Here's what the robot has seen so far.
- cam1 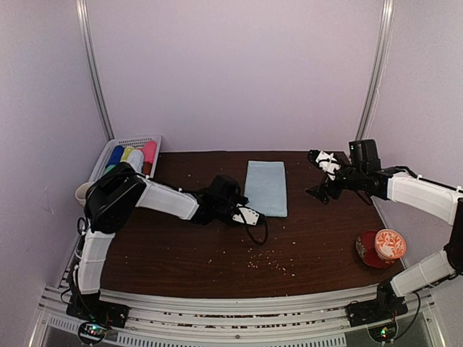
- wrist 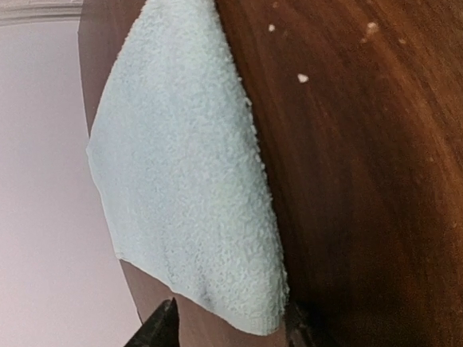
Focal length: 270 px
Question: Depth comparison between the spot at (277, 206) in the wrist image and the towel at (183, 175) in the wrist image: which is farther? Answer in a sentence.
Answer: I think the towel at (183, 175) in the wrist image.

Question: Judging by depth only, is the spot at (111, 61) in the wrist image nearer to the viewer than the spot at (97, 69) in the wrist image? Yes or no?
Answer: Yes

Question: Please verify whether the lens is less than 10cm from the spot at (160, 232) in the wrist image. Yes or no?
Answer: No

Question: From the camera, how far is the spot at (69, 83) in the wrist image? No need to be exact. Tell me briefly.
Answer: 44cm from the camera.

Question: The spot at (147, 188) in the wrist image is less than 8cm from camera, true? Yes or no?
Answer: No

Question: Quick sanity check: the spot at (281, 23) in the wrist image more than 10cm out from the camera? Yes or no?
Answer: No

